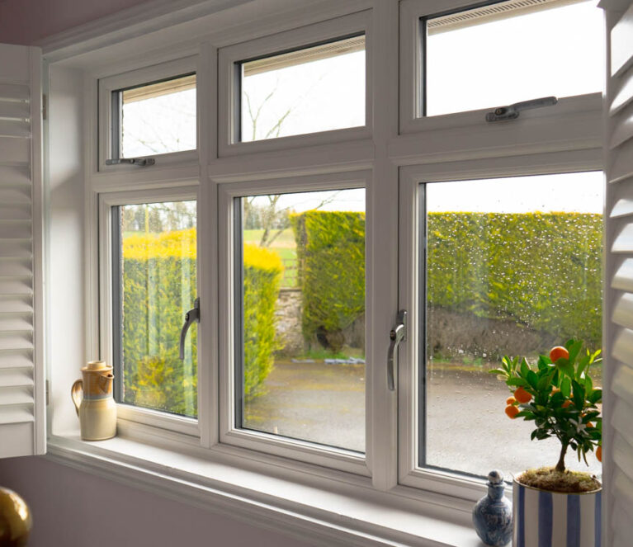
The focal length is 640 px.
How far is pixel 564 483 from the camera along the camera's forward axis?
1.16 metres

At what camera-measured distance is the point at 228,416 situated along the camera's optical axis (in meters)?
1.95

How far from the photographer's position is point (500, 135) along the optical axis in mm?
1374

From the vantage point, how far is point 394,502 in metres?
1.56

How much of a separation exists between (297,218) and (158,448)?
0.90 metres

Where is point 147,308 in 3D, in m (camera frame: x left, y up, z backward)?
(0.58, -0.12, -2.21)

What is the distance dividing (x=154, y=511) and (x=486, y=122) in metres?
1.43

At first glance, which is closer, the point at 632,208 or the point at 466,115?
the point at 632,208

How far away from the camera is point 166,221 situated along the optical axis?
84.3 inches

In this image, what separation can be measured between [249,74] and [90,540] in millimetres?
1589

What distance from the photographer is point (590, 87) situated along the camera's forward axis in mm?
1299

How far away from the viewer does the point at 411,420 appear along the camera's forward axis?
5.13 ft

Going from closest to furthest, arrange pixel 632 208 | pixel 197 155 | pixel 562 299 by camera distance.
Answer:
pixel 632 208
pixel 562 299
pixel 197 155

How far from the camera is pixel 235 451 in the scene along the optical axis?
1907 mm

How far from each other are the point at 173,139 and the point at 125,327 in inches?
27.1

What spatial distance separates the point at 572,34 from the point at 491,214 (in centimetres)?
40

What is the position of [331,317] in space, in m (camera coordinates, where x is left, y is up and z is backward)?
(-0.04, -0.12, -1.75)

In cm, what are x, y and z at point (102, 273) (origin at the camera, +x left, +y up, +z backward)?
(77, 0, -231)

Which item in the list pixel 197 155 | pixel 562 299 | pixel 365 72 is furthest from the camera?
pixel 197 155

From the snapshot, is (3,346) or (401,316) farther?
(3,346)

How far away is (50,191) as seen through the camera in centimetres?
224

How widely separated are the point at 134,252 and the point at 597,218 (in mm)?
1536
